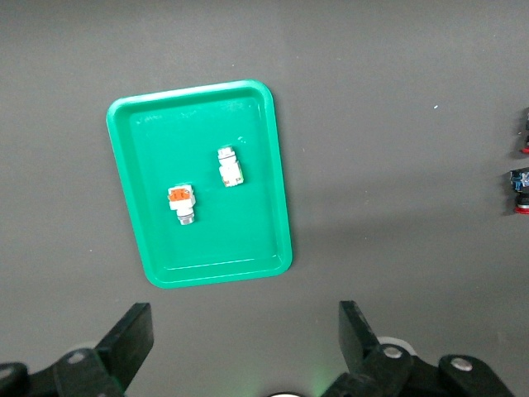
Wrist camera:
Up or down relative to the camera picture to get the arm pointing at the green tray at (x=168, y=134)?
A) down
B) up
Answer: B) up
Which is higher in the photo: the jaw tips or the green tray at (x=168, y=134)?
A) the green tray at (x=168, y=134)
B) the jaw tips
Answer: A) the green tray at (x=168, y=134)
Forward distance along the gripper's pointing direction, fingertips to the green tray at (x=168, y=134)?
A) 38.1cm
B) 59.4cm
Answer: A) 38.1cm
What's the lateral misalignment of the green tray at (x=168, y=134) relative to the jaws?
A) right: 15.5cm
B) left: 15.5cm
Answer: B) left: 15.5cm
